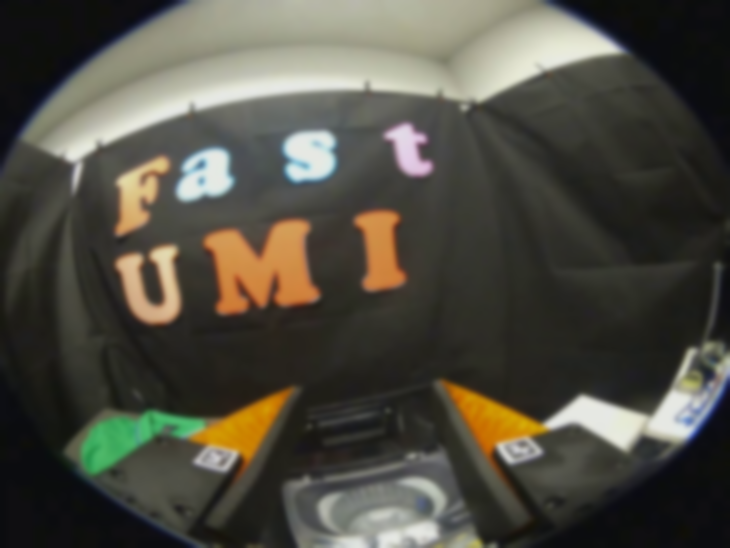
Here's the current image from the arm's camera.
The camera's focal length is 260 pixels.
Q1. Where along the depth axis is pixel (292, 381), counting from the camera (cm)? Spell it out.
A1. eighty-eight centimetres

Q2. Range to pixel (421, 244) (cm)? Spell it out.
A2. one hundred three centimetres

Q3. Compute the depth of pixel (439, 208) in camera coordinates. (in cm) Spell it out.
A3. one hundred seven centimetres

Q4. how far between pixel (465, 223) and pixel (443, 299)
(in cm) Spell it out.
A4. forty-one centimetres

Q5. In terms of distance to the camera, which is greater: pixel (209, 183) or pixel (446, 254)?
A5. pixel (446, 254)

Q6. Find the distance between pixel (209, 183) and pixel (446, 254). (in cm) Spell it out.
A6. one hundred centimetres

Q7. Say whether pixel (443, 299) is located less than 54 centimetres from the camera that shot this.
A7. no

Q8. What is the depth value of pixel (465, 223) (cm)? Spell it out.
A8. one hundred ten centimetres

